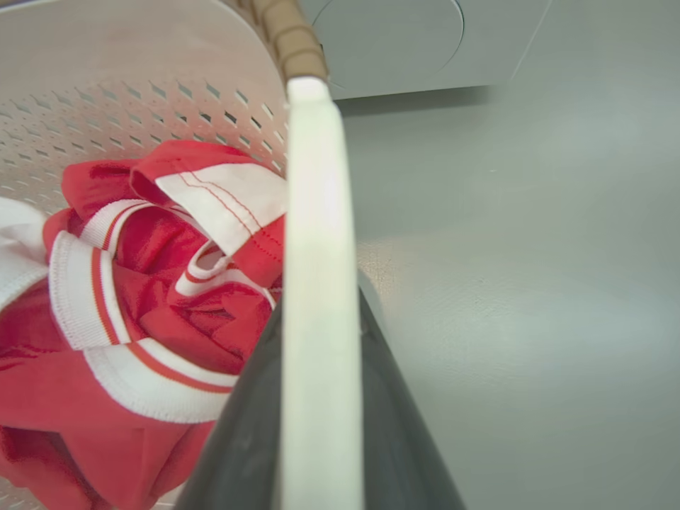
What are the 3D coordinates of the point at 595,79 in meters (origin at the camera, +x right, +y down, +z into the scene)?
(0.167, -0.115, 0.234)

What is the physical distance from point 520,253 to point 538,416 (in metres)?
0.10

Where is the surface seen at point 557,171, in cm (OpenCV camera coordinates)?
(13.7, -5.3, 22.5)

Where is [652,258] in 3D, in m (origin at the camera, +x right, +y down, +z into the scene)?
(0.186, 0.002, 0.206)

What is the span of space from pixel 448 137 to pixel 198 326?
0.648 feet

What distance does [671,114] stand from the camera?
223mm

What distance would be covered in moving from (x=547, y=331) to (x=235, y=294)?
0.18 m

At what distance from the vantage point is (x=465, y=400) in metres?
0.20

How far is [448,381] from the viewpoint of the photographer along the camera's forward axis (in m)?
0.21

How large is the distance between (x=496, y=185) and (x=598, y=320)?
10.1 centimetres

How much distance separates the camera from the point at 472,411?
200 millimetres

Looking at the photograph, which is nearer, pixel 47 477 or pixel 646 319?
pixel 47 477

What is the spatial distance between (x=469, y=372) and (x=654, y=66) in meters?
0.23

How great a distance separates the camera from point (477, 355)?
0.680 ft

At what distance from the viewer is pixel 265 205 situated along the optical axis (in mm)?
134

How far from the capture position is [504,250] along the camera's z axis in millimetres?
219

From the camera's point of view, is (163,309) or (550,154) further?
(550,154)

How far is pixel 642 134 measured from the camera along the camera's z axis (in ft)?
0.73

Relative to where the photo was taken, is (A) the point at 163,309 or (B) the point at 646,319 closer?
(A) the point at 163,309

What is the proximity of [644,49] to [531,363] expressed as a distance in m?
0.22

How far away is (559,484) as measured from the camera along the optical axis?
0.18 m
